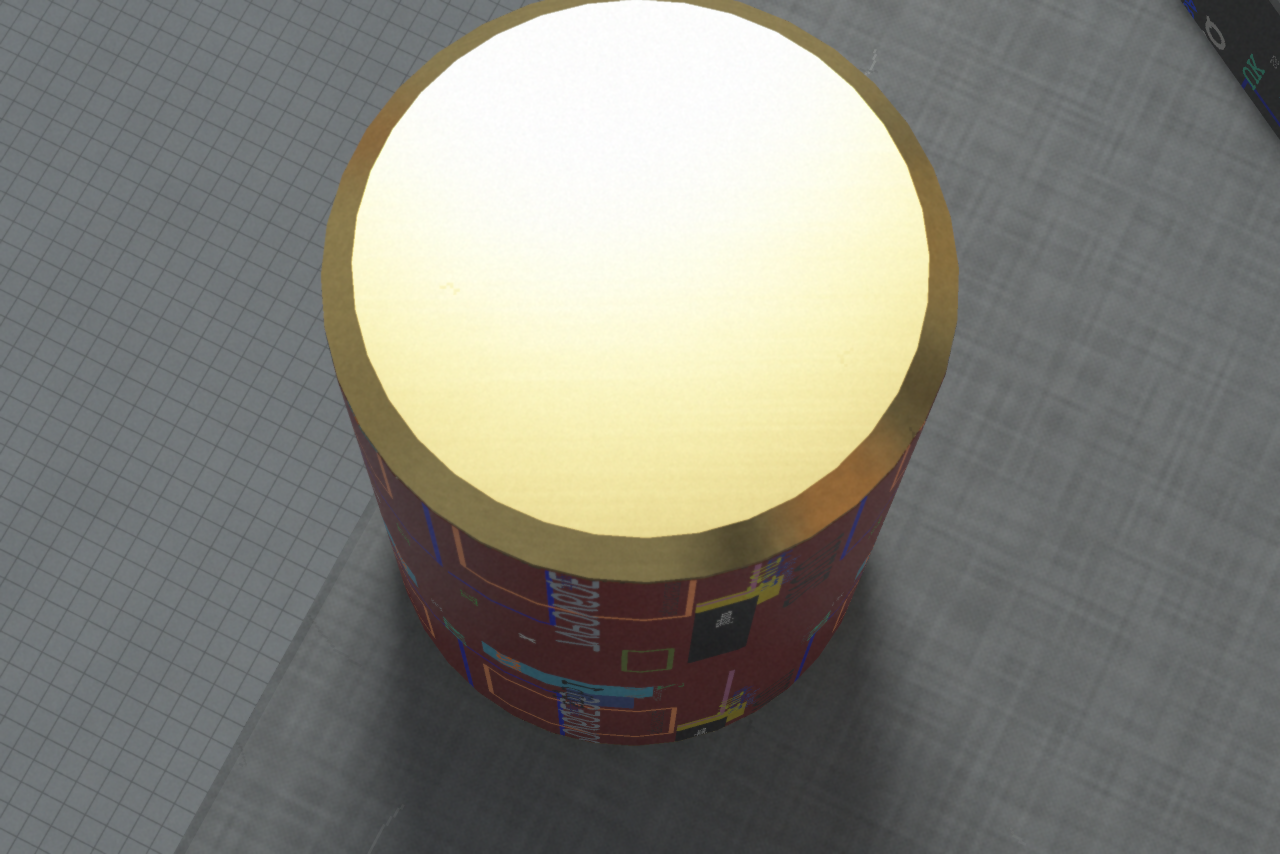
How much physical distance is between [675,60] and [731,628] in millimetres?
70

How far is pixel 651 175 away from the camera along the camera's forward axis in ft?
0.900

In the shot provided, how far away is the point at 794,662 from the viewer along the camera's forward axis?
343 mm

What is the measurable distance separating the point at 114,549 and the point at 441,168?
0.882 meters

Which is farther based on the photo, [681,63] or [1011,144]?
[1011,144]

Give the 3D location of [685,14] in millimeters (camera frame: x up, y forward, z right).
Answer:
(49, 281, 5)

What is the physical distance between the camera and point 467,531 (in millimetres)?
265

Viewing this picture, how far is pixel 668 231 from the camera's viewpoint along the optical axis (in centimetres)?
27.2

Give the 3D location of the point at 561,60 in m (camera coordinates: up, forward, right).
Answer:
(0.043, 0.279, -0.009)

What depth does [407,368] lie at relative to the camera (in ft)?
0.875

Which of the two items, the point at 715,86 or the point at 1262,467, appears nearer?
the point at 715,86

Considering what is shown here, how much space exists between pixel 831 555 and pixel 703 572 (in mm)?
26

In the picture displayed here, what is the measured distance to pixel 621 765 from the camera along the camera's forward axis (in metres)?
0.364

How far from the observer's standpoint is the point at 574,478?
263mm

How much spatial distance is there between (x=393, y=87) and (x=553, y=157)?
3.086ft

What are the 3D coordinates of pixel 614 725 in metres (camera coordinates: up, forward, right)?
(-0.043, 0.345, -0.004)

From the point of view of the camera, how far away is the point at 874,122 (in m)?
0.277

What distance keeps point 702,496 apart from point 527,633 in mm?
47

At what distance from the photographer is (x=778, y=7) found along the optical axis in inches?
15.91

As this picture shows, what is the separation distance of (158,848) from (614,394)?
86.4 centimetres
